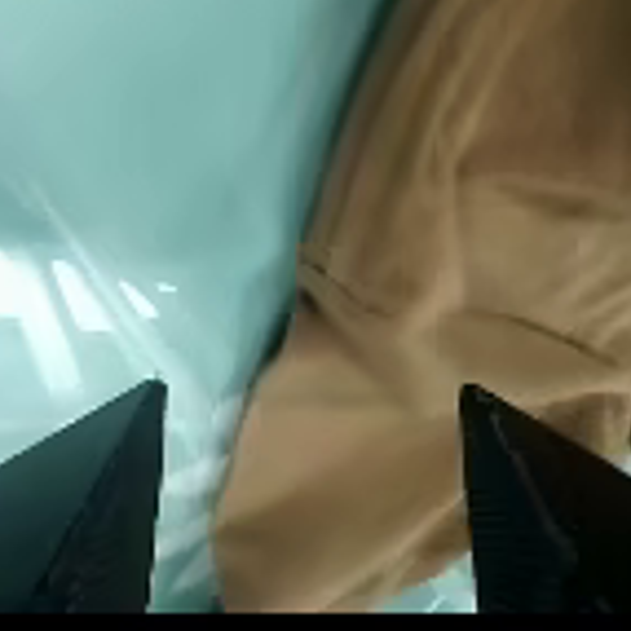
point column 368, row 483 distance to camera - 31 cm
more remote of point column 364, row 86 and point column 165, row 6 - point column 364, row 86
depth of point column 558, row 86 - 24 cm
point column 359, row 240/point column 125, row 240 farther from lens - point column 359, row 240
d(point column 125, row 240, point column 558, row 86) - 11 cm
